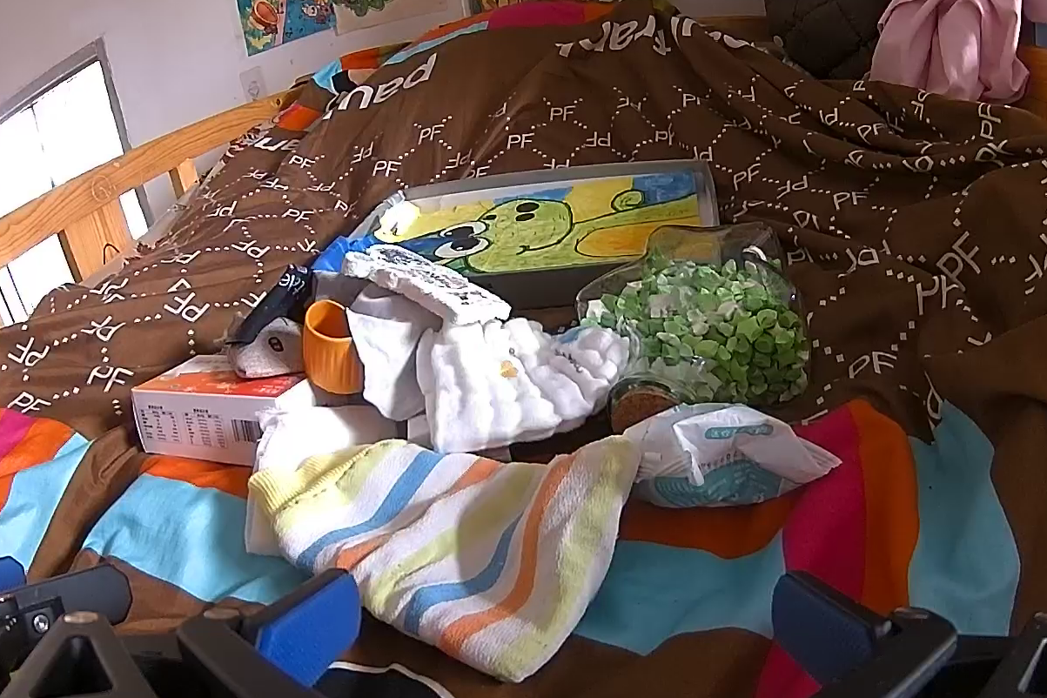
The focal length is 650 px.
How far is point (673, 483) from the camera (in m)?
0.255
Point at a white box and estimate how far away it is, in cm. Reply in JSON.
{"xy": [211, 416], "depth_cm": 34.2}
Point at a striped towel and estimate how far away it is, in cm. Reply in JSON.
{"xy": [463, 520], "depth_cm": 28.2}
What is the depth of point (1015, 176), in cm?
30.9
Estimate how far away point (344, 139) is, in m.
0.816
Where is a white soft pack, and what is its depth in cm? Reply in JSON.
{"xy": [724, 459], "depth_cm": 25.6}
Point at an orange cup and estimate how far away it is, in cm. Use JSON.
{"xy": [332, 346], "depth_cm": 33.7}
